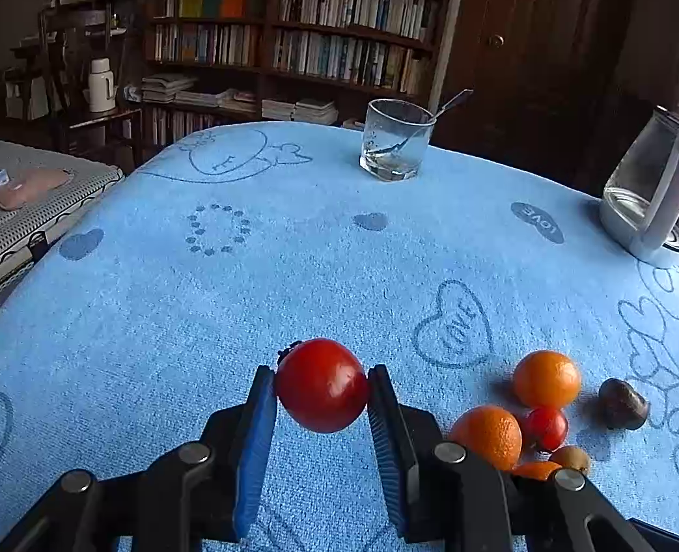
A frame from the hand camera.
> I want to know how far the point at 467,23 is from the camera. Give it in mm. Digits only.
1582
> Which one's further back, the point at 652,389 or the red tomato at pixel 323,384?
point at 652,389
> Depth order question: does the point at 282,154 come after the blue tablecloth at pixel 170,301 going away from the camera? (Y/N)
Y
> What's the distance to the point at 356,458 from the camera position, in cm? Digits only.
18.2
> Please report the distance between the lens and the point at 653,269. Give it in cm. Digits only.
39.8
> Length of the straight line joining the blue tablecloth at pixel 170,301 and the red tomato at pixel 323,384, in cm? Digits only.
15.7
